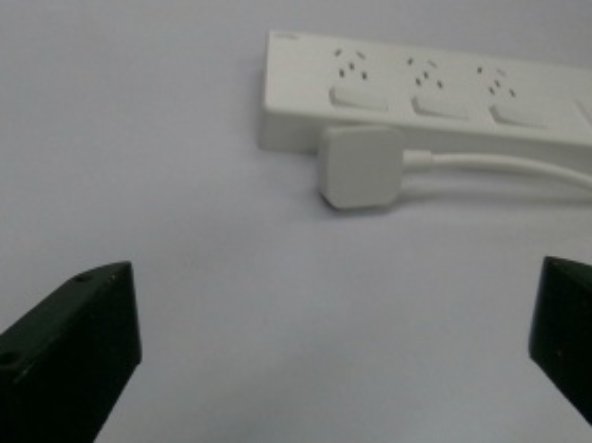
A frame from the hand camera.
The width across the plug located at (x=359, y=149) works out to 3.8 cm.
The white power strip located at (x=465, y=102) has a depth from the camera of 25.0 cm.
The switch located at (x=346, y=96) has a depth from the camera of 23.6 cm.
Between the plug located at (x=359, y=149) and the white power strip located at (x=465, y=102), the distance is 8.9 cm.
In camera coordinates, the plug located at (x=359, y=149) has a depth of 20.2 cm.
